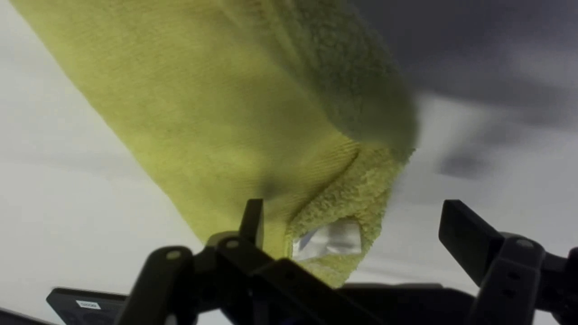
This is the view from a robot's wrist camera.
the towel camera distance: 6.1 inches
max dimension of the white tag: 1.4 inches
